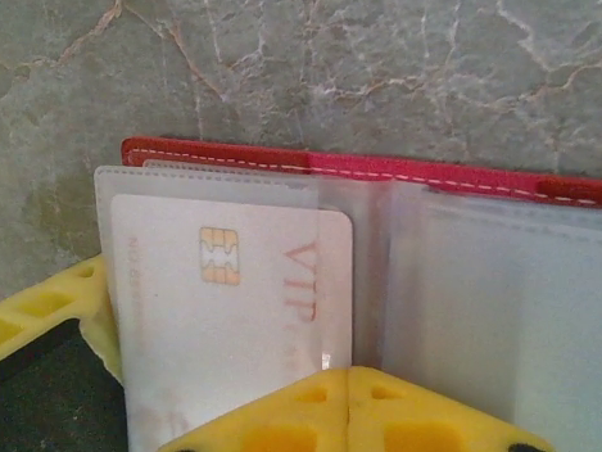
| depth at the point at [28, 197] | 179 millimeters. |
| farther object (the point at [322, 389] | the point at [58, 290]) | The point at [58, 290]. |
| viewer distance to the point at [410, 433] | 72 millimeters. |
